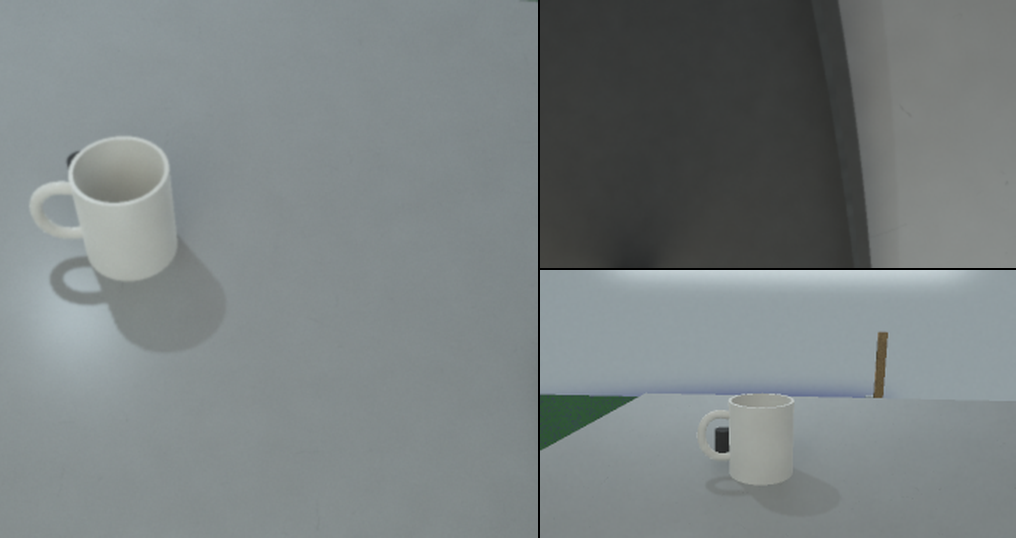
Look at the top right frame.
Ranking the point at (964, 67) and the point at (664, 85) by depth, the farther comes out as the point at (964, 67).
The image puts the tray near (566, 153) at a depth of 12.3 cm.
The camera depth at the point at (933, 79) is 14.2 cm.
